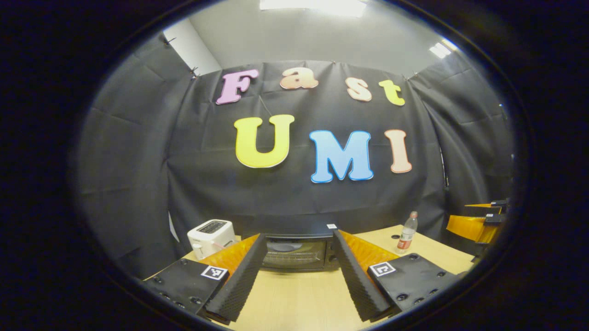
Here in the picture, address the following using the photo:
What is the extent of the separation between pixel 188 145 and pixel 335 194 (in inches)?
38.19

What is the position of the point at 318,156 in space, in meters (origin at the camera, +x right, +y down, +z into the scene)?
(0.129, -0.075, 0.786)

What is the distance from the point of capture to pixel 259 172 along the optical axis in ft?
2.54

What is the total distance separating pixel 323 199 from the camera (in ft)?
2.52

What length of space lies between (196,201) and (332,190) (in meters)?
0.83

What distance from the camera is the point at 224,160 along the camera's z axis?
770 mm

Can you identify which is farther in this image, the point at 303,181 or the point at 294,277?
the point at 303,181

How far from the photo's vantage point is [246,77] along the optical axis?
0.84m

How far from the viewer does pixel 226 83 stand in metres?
0.85

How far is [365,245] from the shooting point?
3.94 inches

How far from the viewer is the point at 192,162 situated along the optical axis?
756 mm

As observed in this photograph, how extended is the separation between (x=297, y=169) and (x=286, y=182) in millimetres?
101

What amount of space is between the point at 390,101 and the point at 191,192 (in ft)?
5.16

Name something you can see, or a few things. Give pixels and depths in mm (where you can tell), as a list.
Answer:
- pale wooden worktop (298, 299)
- clear plastic bottle (407, 233)
- black electric oven (294, 250): 435 mm
- square black-and-white coded markers (215, 271)
- white toaster (210, 235): 432 mm

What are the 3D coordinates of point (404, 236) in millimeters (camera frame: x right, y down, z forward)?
(414, 290, 384)

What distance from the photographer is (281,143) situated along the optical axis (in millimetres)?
782

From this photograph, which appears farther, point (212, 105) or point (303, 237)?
point (212, 105)
